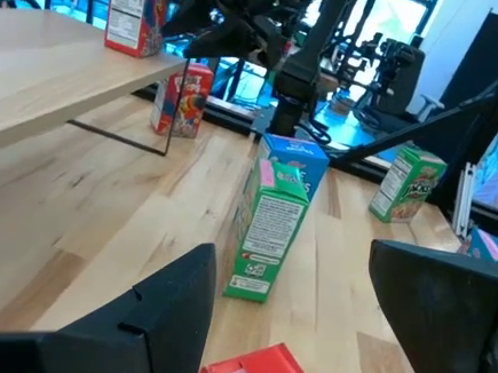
the red box at x=137, y=1 left-right relation to gripper: left
fingers to the blue box at x=298, y=152 forward along the gripper's pointing direction: 30.6 centimetres
the blue box at x=298, y=152 offset from gripper (L/R): right: 3.3 centimetres
the red box at x=137, y=1 vertical displacement from fingertip boresight, wrist camera: up: 11.7 centimetres
the green cereal box at x=273, y=204 distance to camera: 30.7 centimetres
the red box at x=137, y=1 z distance from camera: 40.3 centimetres
